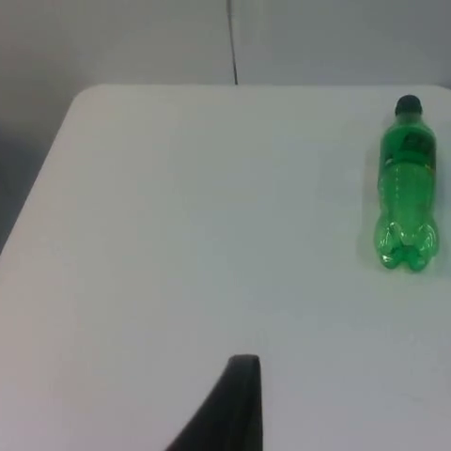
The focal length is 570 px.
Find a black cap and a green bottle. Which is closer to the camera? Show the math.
Black cap: at (409, 103), depth ≈ 66.4 cm
Green bottle: at (407, 237), depth ≈ 52.7 cm
Depths: 52.7 < 66.4
Closer: green bottle
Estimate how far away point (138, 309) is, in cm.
53.5
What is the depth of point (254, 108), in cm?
73.6
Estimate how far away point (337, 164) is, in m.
0.661
